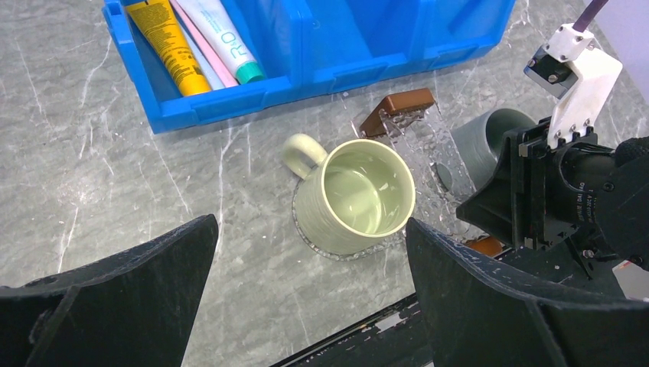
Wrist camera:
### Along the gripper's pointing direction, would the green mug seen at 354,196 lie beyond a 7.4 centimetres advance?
yep

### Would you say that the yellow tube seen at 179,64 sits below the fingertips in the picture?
nope

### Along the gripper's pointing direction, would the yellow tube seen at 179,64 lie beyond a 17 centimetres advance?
yep

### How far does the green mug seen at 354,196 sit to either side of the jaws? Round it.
right by 4 centimetres

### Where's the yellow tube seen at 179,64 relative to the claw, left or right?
left

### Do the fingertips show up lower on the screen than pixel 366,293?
nope

